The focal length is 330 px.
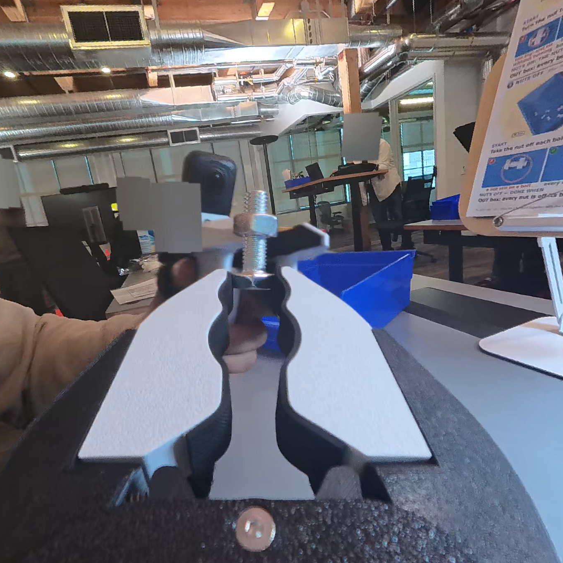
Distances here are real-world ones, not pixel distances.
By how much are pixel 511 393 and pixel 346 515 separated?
378 millimetres

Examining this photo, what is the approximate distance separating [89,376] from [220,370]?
31mm

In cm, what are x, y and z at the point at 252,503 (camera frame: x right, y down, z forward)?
(-0.5, 3.5, 5.1)

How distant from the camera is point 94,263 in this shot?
4.556 feet

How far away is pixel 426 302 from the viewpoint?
2.140ft

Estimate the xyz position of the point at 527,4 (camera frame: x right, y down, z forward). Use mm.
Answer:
(286, -325, 436)

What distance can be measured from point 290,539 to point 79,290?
1.32 metres

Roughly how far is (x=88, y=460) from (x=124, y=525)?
0.058 ft

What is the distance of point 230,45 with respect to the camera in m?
3.49

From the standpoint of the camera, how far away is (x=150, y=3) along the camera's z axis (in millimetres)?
3391

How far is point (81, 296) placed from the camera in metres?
1.13

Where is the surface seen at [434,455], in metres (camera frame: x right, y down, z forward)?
(0.028, 0.033, 0.065)

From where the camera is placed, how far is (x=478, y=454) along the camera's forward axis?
66mm

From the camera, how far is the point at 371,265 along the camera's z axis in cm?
67.7

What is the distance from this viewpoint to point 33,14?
3314 mm

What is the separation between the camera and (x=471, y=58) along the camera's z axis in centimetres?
471.1

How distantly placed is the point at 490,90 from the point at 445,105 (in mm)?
5349

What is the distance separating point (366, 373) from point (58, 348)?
0.38 meters
